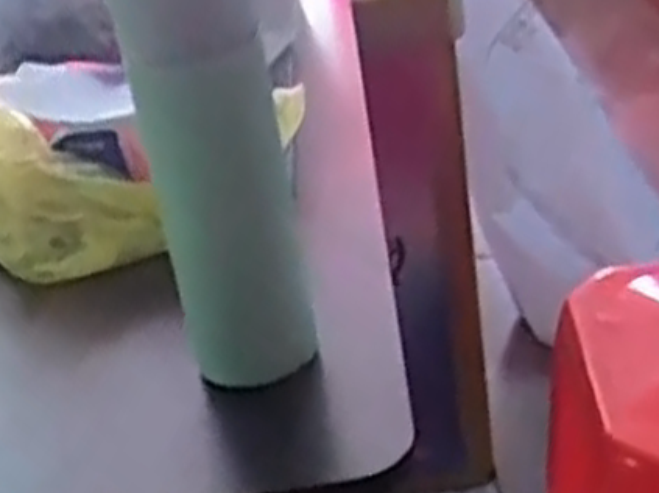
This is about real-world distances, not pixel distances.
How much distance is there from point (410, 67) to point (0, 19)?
58.2 centimetres

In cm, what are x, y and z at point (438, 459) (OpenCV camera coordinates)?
(16.2, 31.4, 173.9)

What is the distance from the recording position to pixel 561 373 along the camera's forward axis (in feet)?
4.035

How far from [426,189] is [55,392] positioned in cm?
90.3

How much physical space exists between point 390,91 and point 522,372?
750 mm

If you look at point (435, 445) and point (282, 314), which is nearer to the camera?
point (282, 314)

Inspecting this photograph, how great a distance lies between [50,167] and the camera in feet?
2.498

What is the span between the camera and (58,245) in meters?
0.777

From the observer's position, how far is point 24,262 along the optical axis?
771mm

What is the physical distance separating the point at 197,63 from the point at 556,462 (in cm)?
87.9

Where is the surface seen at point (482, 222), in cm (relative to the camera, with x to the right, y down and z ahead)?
(26.4, -4.2, 201.7)

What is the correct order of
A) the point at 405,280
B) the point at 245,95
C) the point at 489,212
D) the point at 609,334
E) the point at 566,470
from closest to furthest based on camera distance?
the point at 245,95, the point at 609,334, the point at 566,470, the point at 405,280, the point at 489,212

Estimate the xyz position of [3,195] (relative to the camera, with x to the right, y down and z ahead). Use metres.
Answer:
(-0.211, -0.033, 0.774)

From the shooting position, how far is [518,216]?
188.1 cm

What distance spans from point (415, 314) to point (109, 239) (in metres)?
0.904

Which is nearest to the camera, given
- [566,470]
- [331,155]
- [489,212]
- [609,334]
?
[331,155]

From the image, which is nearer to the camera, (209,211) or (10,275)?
(209,211)

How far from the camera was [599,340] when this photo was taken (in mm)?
1146

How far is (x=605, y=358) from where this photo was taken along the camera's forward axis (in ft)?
3.688

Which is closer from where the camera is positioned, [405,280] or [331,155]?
[331,155]

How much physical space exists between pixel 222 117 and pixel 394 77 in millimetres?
851

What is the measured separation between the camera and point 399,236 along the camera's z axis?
5.132ft

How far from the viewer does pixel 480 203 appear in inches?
75.95
